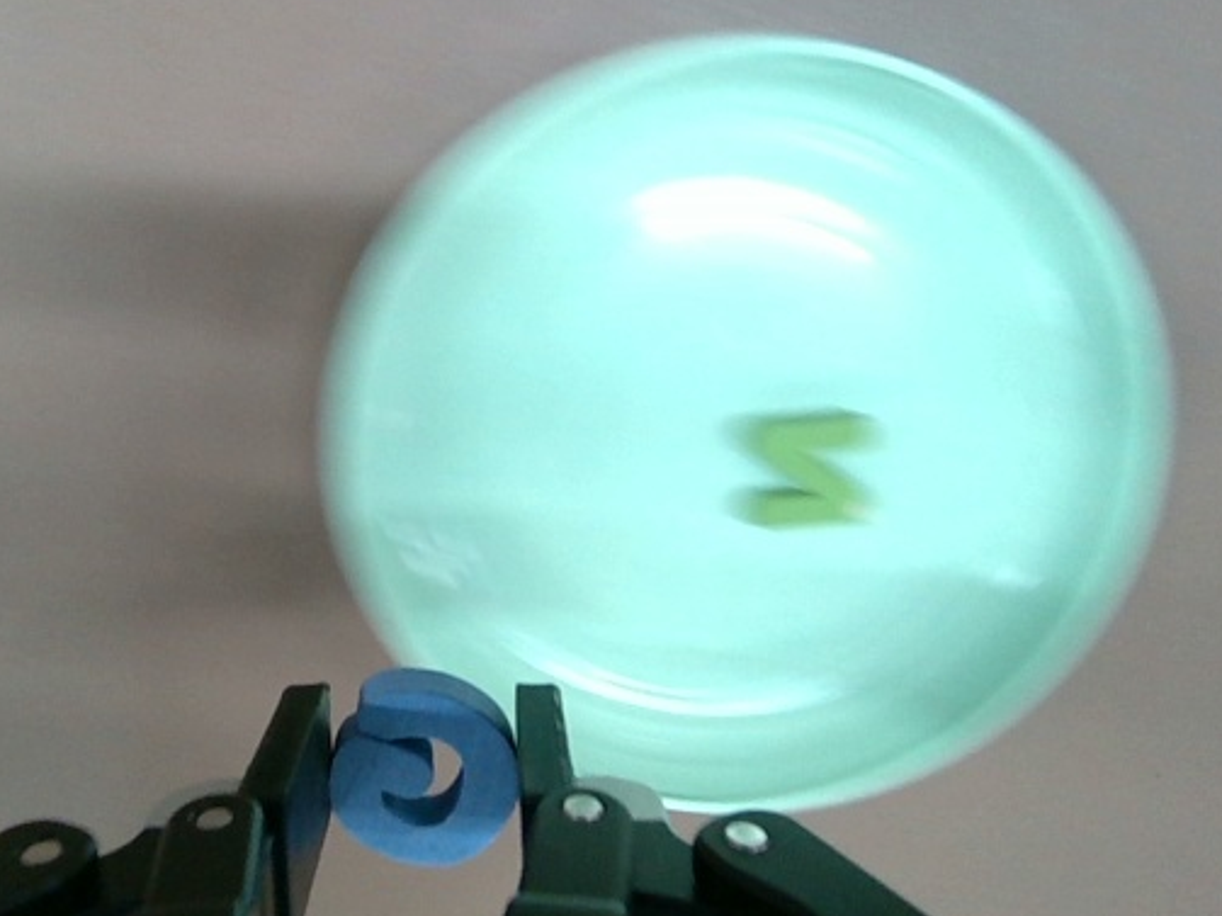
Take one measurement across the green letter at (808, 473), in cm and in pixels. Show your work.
Real span: about 2.9 cm
Edge pixels: (808, 416), (808, 523)
Span in the image = 523 - 416 = 107 px
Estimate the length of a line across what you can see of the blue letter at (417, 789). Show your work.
Real span: about 3.1 cm
Edge pixels: (385, 856), (469, 686)
Span in the image = sqrt((469 - 385)^2 + (856 - 686)^2) = 190 px
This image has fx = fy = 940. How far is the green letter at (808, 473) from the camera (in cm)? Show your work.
Distance from the camera = focal length * real span / span in the image = 940 * 2.9 / 107 = 25.5 cm
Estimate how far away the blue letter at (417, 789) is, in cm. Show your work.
Distance from the camera = focal length * real span / span in the image = 940 * 3.1 / 190 = 15.3 cm
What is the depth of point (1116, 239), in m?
0.237
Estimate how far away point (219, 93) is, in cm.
23.8
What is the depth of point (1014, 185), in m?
0.219
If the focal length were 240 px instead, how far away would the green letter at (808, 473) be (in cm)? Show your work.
Distance from the camera = focal length * real span / span in the image = 240 * 2.9 / 107 = 6.5 cm
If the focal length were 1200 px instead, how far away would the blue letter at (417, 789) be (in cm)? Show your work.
Distance from the camera = focal length * real span / span in the image = 1200 * 3.1 / 190 = 19.6 cm
